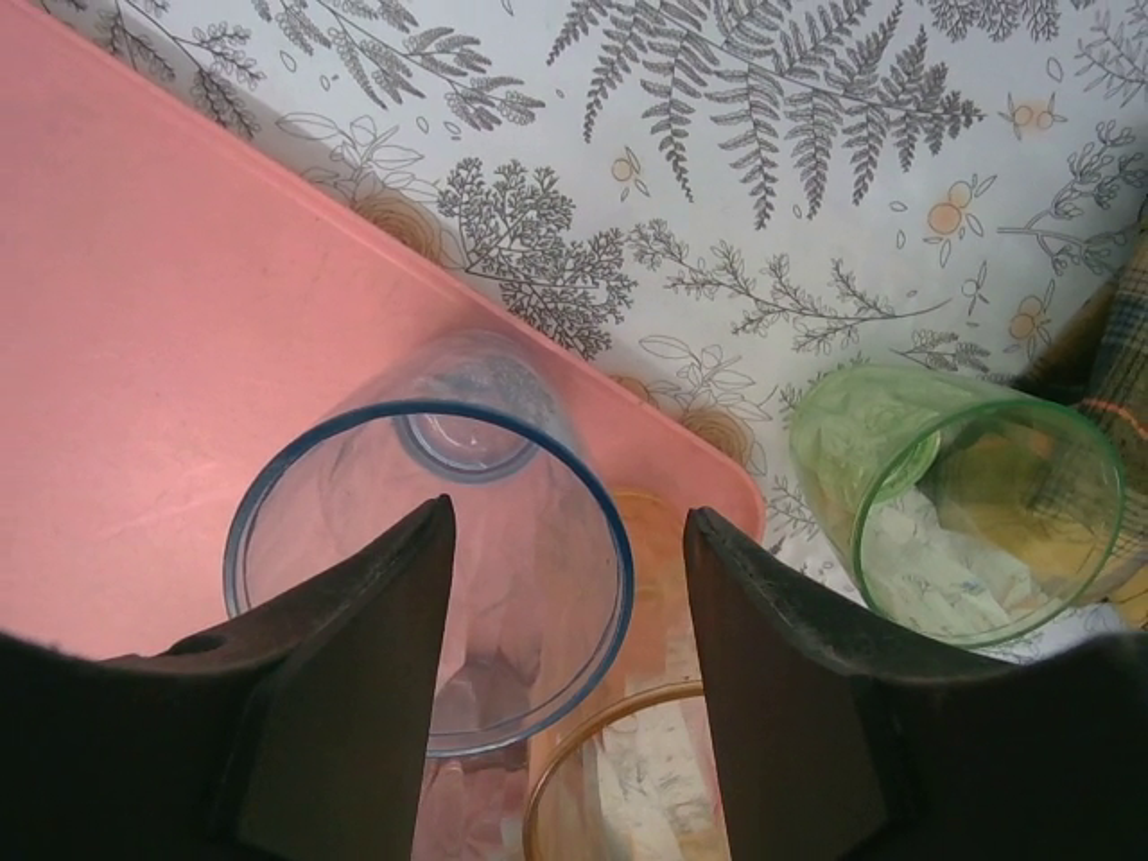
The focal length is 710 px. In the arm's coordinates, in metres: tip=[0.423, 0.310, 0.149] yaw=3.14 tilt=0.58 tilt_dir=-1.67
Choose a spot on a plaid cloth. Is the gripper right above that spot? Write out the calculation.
Plaid cloth: at (1095, 366)
Going straight down, the gripper lands at: (554, 378)
Error right in the image ~ 0.187 m
Error up in the image ~ 0.011 m
Image right, in the arm's axes = (cos(yaw), sin(yaw)) = (cos(3.14), sin(3.14)) = (-1.000, 0.002)
Image up, in the arm's axes = (-sin(yaw), cos(yaw)) = (-0.002, -1.000)
Move = error right * image right + error up * image up = 0.187 * (-1.000, 0.002) + 0.011 * (-0.002, -1.000) = (-0.187, -0.011) m
New position = tip + move = (0.423, 0.310) + (-0.187, -0.011) = (0.236, 0.299) m
Length of the move = sqrt((-0.187)**2 + (-0.011)**2) = 0.187 m
Lined up (within 0.02 m)? 0.187 >= 0.02, so no
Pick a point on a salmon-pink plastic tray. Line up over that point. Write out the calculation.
Salmon-pink plastic tray: at (198, 304)
Going straight down, the gripper lands at: (554, 378)
Error right in the image ~ -0.130 m
Error up in the image ~ 0.030 m
Image right, in the arm's axes = (cos(yaw), sin(yaw)) = (cos(3.14), sin(3.14)) = (-1.000, 0.002)
Image up, in the arm's axes = (-sin(yaw), cos(yaw)) = (-0.002, -1.000)
Move = error right * image right + error up * image up = -0.130 * (-1.000, 0.002) + 0.030 * (-0.002, -1.000) = (0.130, -0.030) m
New position = tip + move = (0.423, 0.310) + (0.130, -0.030) = (0.553, 0.280) m
Length of the move = sqrt(0.130**2 + (-0.030)**2) = 0.133 m
Lined up before the move (within 0.02 m)? 0.133 >= 0.02, so no
